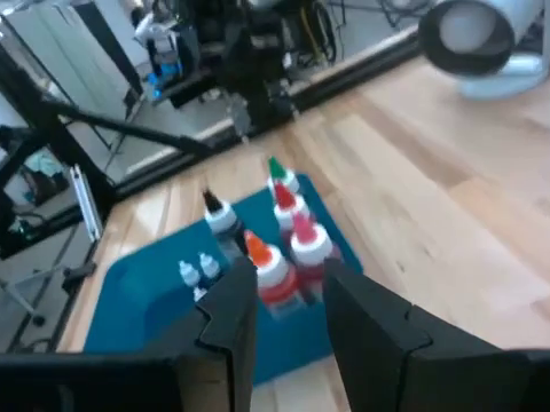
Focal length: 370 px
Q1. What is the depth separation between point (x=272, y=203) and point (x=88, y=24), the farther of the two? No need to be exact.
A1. 382 centimeters.

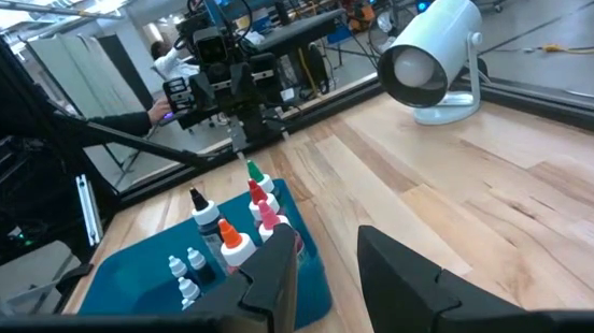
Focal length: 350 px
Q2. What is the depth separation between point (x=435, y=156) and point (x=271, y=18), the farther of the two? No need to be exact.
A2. 122 centimeters.

